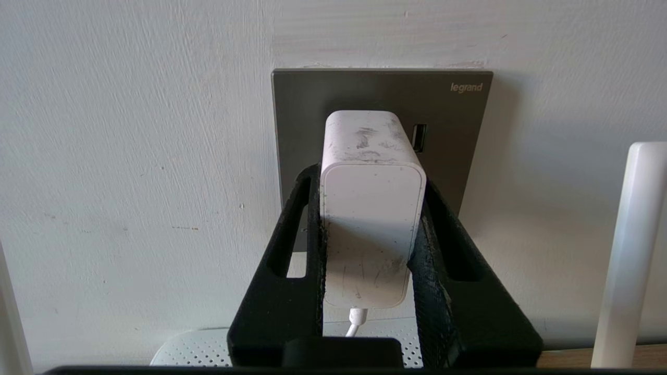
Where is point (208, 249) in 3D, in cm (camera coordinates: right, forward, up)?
(-6.6, 18.2, -3.1)

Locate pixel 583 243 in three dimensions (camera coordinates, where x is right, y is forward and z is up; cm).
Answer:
(14.5, 19.4, -3.1)

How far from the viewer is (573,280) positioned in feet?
0.68

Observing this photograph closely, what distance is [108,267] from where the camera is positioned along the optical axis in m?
0.19

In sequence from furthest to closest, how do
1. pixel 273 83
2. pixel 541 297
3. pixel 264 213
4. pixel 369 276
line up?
1. pixel 541 297
2. pixel 264 213
3. pixel 273 83
4. pixel 369 276

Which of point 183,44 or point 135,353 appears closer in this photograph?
point 183,44

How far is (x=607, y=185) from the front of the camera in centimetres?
17.7

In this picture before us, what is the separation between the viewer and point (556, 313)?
0.22 metres

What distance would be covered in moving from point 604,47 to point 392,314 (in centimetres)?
17.2

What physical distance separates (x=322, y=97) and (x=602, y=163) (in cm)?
14.5

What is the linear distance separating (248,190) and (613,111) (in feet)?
0.57

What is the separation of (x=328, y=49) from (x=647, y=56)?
0.14 metres

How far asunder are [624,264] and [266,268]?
4.63 inches

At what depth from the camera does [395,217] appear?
0.10 meters

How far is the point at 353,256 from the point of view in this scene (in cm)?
10.8

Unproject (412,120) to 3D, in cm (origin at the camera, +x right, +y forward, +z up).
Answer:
(3.4, 14.5, 3.0)

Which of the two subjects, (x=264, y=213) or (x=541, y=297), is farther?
(x=541, y=297)

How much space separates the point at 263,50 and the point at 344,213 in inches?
3.03

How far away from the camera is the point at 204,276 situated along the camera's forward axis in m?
0.19

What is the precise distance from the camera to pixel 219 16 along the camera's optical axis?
127 mm

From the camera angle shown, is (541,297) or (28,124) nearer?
(28,124)

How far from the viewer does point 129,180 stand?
161 millimetres

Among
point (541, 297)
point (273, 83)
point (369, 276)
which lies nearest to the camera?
point (369, 276)
